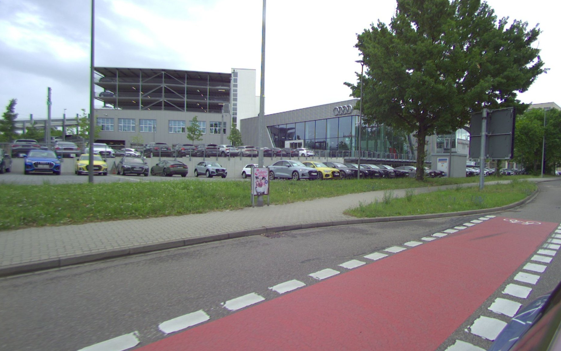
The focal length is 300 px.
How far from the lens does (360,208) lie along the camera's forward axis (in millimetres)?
9748

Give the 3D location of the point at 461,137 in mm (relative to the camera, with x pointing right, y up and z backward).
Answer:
(45147, 9158, -74874)

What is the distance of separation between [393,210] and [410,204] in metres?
1.68

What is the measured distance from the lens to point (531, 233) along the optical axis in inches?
282

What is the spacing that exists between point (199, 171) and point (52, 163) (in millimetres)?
11721

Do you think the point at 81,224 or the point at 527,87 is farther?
the point at 527,87

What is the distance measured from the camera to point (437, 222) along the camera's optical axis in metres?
8.70

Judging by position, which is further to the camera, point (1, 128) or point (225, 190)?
point (1, 128)

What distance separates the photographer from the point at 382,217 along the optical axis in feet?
29.2

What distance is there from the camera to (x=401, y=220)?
879 centimetres

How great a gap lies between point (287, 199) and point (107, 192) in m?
5.82

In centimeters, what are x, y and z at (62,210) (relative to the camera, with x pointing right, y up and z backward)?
(-517, -79, -713)

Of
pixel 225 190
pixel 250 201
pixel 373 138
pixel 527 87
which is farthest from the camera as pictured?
pixel 373 138

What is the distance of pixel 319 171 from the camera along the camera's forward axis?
20443 millimetres

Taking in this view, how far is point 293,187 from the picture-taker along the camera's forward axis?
1351cm

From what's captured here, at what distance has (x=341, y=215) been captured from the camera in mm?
8938

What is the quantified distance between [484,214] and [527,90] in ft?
54.6

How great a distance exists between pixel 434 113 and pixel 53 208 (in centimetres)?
2240

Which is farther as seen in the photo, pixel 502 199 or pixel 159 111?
pixel 159 111

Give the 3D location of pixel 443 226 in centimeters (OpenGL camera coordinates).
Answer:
(436, -130, -808)

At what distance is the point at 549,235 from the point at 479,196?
8.10 meters

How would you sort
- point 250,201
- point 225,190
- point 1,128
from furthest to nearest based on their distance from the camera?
point 1,128 > point 225,190 > point 250,201

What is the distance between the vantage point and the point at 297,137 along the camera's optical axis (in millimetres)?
70750
